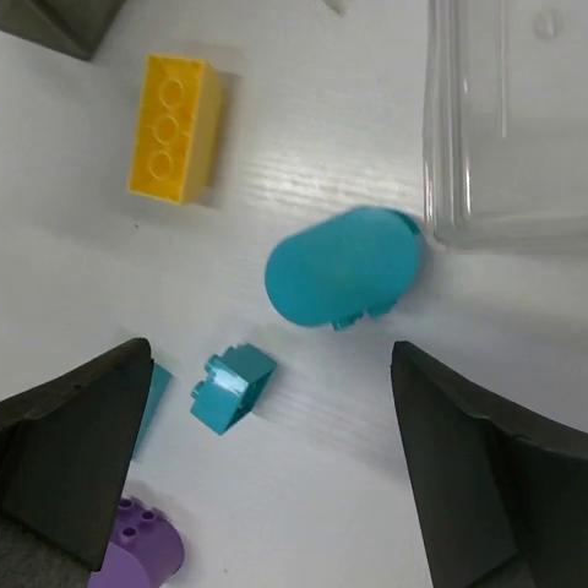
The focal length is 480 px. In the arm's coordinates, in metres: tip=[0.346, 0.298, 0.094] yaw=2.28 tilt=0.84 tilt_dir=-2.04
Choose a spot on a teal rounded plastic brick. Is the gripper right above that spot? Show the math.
Teal rounded plastic brick: pixel (348, 266)
Going straight down, the gripper lands at: (320, 326)
Error right in the image: about 0.012 m
Error up in the image: about 0.024 m
Image right, in the arm's axes = (cos(yaw), sin(yaw)) = (cos(2.28), sin(2.28)) = (-0.651, 0.759)
Image up, in the arm's axes = (-sin(yaw), cos(yaw)) = (-0.759, -0.651)
Move = error right * image right + error up * image up = 0.012 * (-0.651, 0.759) + 0.024 * (-0.759, -0.651) = (-0.026, -0.007) m
Goal = tip + move = (0.346, 0.298) + (-0.026, -0.007) = (0.320, 0.291) m
Distance to move = sqrt((-0.026)^2 + (-0.007)^2) = 0.027 m
Lined up (within 0.02 m)? 0.027 >= 0.02, so no
